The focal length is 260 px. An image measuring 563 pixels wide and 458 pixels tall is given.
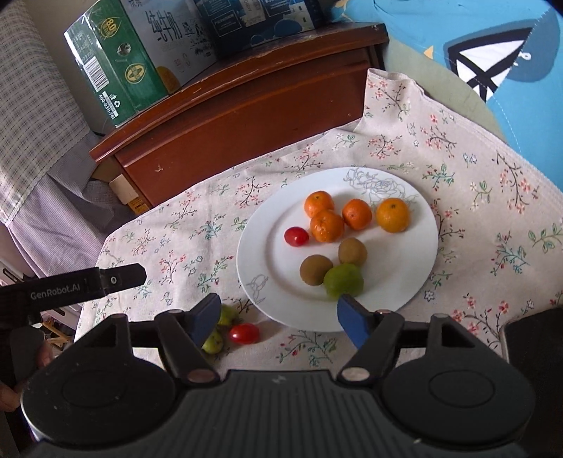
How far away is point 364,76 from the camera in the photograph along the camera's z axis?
320mm

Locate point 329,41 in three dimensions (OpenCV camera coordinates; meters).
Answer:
(0.068, -0.256, 0.268)

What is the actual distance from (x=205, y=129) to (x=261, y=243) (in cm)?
20.5

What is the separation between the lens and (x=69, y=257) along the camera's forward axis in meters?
0.53

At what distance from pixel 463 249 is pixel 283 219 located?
0.651ft

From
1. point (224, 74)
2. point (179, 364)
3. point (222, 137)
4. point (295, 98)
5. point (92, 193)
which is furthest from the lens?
point (92, 193)

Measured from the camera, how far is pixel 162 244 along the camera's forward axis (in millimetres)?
376

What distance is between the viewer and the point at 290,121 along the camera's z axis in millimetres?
368

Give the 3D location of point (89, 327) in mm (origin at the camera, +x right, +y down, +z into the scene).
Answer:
(-290, 140, 310)

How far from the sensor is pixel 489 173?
0.18 metres

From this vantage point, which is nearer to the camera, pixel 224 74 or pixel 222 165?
pixel 224 74

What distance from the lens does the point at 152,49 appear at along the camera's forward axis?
0.862 ft

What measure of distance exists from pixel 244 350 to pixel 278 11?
22.71 inches

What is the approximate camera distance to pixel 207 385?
5.4 cm

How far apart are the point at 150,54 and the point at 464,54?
36.4 centimetres

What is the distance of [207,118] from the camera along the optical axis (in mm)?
348

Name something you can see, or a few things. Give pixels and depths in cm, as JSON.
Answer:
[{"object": "fruit plate", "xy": [419, 253], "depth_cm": 20.8}, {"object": "loose cherry tomato", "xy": [244, 332], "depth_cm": 21.6}, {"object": "lime-like fruit", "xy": [343, 279], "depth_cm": 19.9}, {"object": "floral tablecloth", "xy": [474, 197], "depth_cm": 21.4}]

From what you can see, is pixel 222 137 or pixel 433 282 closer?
pixel 433 282
